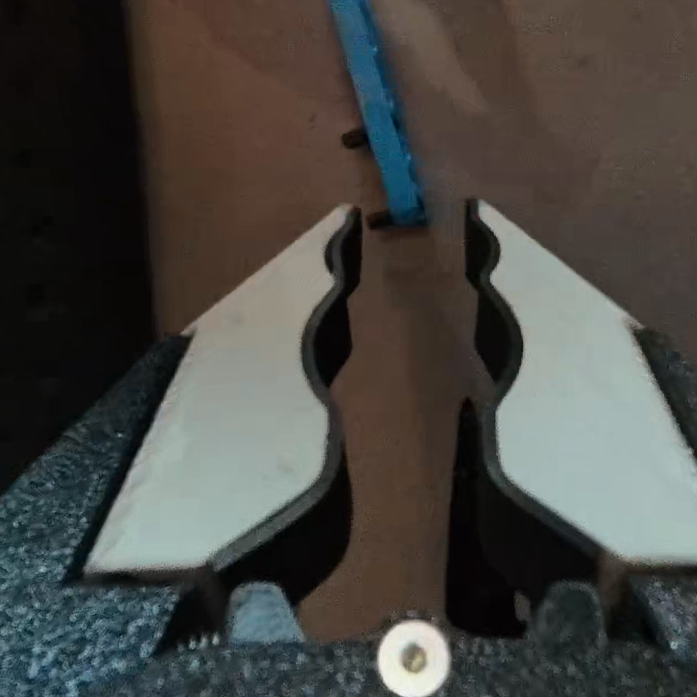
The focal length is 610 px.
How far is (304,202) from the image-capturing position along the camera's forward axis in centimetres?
17.9

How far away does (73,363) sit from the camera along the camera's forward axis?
199mm

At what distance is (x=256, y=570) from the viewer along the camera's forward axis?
0.071 meters

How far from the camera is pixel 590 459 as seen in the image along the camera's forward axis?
2.87 inches

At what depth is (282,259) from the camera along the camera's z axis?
4.41 inches

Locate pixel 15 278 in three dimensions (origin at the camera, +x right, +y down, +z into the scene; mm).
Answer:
(-102, -24, 202)

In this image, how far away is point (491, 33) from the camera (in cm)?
14.9

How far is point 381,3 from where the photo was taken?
0.161 meters

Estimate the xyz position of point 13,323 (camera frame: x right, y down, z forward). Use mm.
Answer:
(-103, -11, 205)

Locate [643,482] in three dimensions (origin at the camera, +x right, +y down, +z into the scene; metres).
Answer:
(0.035, 0.015, 0.070)

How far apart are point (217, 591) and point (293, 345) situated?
0.118 ft

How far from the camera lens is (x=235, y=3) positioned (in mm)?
180

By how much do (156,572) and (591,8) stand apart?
0.500ft

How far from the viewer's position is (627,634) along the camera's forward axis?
66 mm
